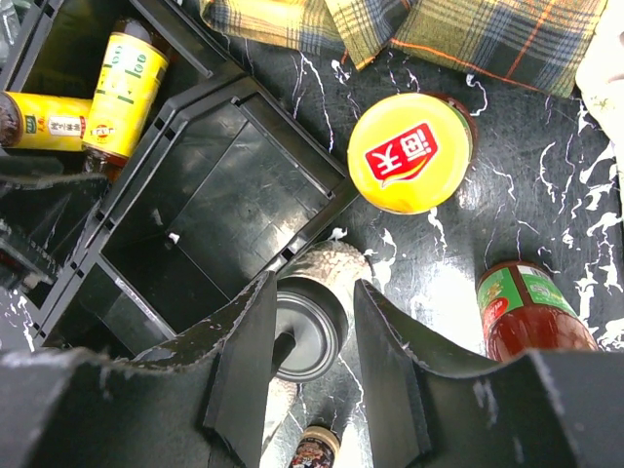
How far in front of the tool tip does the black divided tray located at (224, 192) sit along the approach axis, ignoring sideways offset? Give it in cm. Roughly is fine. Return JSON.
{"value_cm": 17}
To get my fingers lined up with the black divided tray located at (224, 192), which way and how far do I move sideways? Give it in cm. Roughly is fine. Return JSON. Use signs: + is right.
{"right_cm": -8}
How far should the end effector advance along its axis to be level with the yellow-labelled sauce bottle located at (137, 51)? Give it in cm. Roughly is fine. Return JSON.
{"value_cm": 21}
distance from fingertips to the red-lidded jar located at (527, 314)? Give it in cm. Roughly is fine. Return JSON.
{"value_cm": 13}
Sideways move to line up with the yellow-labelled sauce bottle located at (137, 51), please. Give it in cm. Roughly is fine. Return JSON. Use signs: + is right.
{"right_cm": -13}
